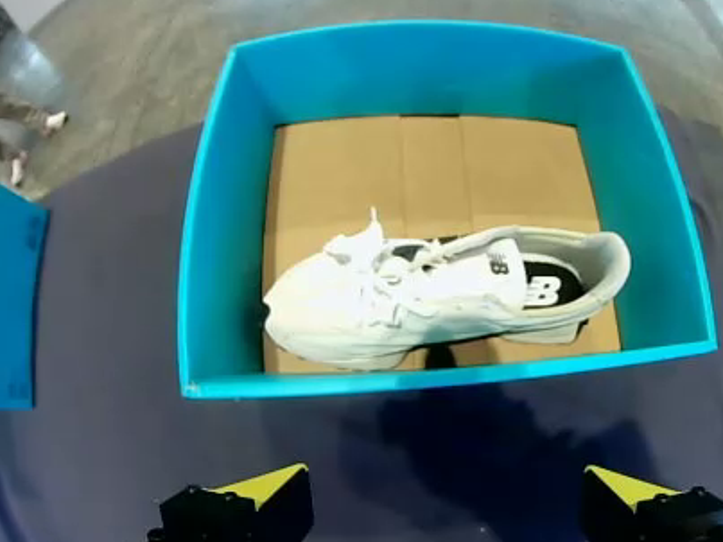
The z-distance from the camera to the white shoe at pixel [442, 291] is 24.4 cm.
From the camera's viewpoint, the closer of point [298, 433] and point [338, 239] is point [338, 239].
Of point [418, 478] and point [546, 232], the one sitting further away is point [418, 478].
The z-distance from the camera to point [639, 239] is 27.4 cm.
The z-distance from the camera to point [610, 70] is 27.8 cm.
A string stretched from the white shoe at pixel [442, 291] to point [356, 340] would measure 7.4 cm.
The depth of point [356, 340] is 27.3 cm.
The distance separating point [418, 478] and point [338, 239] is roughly 22.0 cm.
